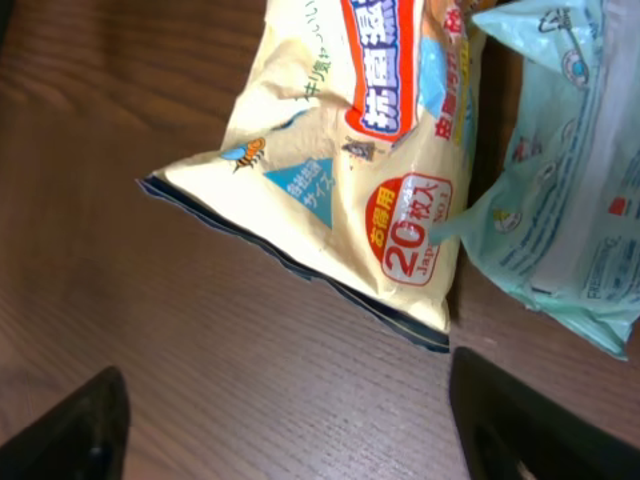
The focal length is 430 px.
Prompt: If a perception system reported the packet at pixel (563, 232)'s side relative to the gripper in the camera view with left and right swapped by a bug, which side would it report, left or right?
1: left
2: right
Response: 1

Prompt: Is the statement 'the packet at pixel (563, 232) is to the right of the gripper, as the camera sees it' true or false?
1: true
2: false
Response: 1

